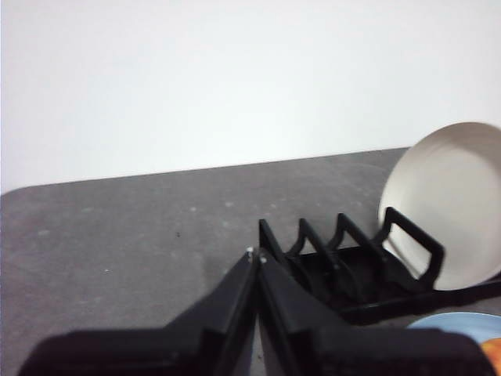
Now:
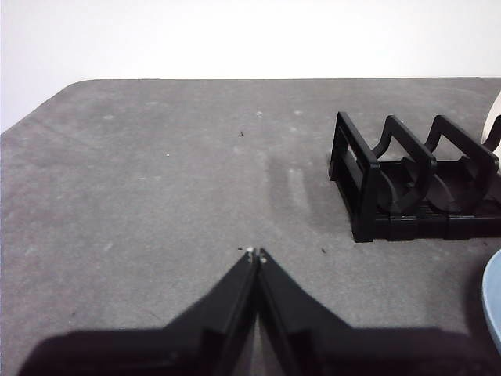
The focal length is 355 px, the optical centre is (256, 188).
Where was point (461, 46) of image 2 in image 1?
[360, 127]
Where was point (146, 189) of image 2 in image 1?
[87, 314]
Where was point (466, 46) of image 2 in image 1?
[364, 127]
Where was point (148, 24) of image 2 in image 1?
[78, 132]
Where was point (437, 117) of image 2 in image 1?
[340, 215]
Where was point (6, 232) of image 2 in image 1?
out of view
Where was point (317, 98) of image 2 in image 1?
[245, 186]
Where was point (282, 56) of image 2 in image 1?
[210, 148]
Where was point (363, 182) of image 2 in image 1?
hidden
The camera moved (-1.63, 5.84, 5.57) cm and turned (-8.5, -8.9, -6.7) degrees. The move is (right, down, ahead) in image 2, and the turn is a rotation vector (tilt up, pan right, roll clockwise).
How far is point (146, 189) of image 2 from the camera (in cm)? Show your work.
In image 1: (87, 314)
Lens distortion: small
Without the rotation = (87, 314) rotated by (8.5, 8.9, 6.7) degrees = (146, 236)
Parallax in y = 236 - 189 = 47 px
Pixels from centre = 236 - 188 = 48 px
Depth = (focal length · move down - pixels from centre · move ahead) / parallax = (355 · 5.84 - 48 · 5.57) / 47 = (2073.2 - 267.36) / 47 = 1805.84 / 47 = 38.4 cm
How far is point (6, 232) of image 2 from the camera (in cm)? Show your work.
In image 1: out of view, so can't triangulate
Depth by eye ≈ 32.2 cm
